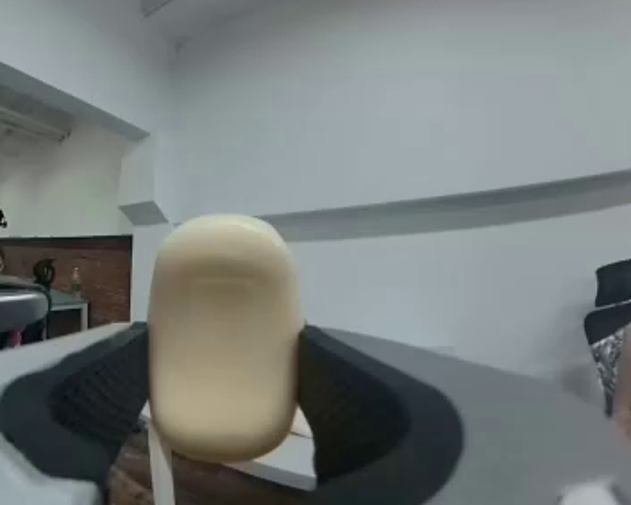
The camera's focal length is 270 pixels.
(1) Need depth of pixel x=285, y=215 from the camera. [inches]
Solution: 51.8 in
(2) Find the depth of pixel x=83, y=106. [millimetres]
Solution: 906 mm
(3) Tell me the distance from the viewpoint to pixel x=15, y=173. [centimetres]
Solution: 239.7 cm
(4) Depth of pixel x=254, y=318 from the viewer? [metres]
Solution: 0.093 m
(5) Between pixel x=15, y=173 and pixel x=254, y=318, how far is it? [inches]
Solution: 208.8 in
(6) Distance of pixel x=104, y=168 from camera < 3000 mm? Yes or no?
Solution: Yes
